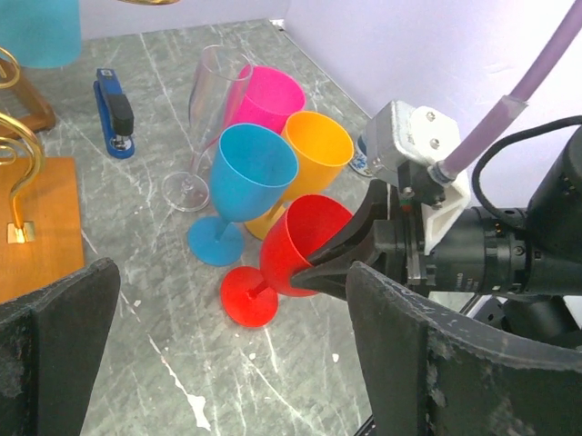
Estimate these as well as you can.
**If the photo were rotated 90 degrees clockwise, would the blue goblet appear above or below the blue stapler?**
Below.

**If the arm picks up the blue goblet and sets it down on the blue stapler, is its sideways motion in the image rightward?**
No.

